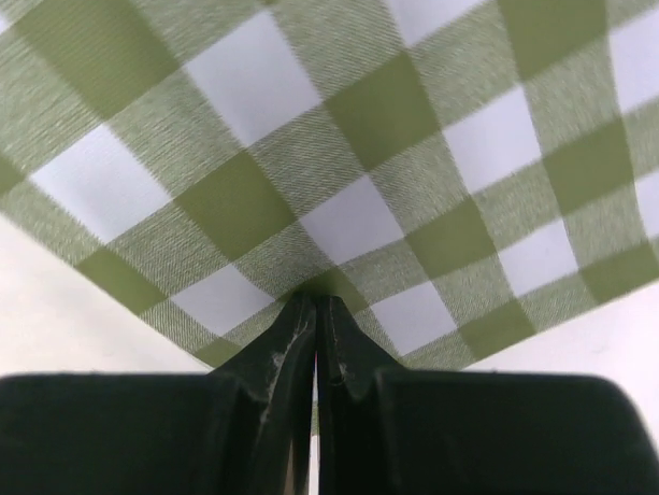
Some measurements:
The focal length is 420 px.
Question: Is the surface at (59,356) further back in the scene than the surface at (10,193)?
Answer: Yes.

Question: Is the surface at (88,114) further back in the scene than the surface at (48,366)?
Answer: No.

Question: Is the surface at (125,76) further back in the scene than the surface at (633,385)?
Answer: No.

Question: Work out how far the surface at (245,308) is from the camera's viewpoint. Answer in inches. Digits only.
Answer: 5.7

